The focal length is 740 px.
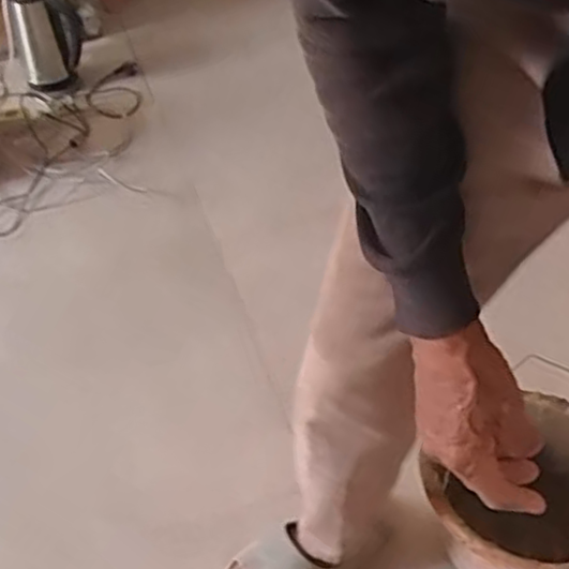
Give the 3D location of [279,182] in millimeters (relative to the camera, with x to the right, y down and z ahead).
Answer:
(-14, -199, 1487)

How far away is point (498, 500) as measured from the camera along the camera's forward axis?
1.683 ft

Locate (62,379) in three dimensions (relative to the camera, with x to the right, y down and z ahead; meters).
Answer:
(-0.434, 0.186, 1.399)

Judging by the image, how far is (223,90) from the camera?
1734 mm

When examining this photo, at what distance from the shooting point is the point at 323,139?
5.012 feet

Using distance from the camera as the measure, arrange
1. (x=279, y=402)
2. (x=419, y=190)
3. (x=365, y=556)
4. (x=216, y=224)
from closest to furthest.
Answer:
(x=419, y=190) → (x=365, y=556) → (x=279, y=402) → (x=216, y=224)

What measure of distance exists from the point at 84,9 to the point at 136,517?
143.2 cm

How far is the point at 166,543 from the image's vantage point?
1020 millimetres

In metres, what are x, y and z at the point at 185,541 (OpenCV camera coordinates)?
(-0.141, 0.368, 1.021)

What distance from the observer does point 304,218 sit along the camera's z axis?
1.41 meters

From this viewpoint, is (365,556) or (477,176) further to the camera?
(365,556)

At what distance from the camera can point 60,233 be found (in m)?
1.58

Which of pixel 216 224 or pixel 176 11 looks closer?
pixel 216 224

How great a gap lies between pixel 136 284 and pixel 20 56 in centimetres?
80.7

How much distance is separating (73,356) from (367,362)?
96.6 cm

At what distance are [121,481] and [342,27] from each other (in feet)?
2.95

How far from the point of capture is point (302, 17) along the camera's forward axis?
1.405 ft

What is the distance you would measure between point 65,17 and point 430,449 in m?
1.75

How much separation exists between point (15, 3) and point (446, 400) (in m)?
1.70

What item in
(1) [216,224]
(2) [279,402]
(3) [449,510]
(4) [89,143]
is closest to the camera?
(3) [449,510]

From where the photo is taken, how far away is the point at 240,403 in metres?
1.19

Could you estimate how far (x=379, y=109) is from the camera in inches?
17.72

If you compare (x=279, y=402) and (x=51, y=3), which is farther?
(x=51, y=3)
